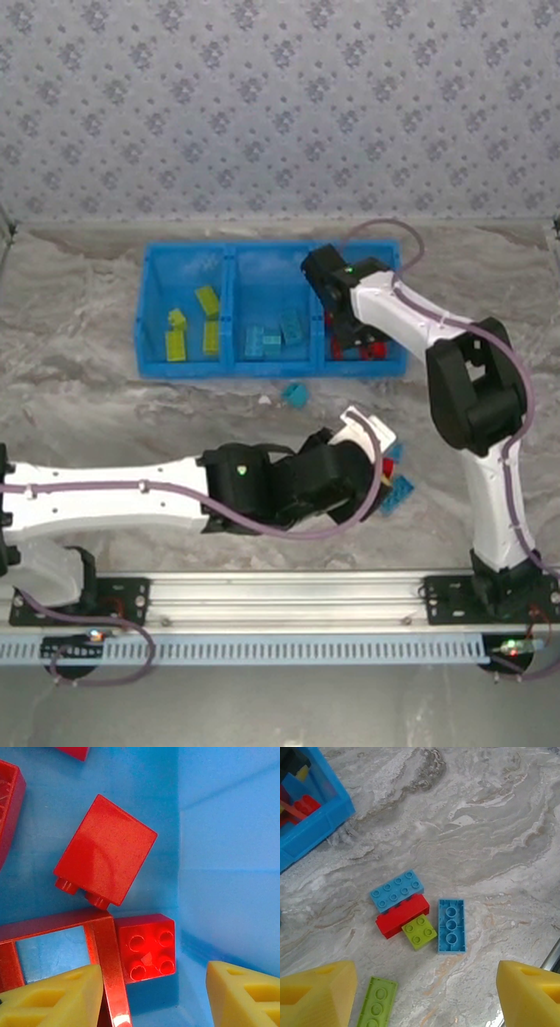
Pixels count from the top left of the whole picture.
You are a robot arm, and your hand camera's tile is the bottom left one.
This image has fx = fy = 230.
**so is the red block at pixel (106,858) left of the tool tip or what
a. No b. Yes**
b

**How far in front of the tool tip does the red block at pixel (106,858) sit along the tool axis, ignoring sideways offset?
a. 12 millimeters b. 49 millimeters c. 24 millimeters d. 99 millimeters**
c

